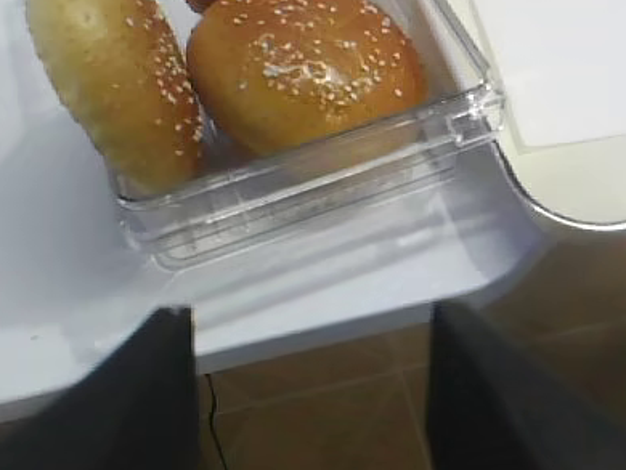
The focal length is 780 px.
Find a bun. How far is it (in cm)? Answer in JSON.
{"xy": [109, 53], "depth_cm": 23.8}
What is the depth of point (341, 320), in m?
0.288
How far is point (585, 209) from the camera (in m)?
0.290
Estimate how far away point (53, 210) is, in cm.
32.2
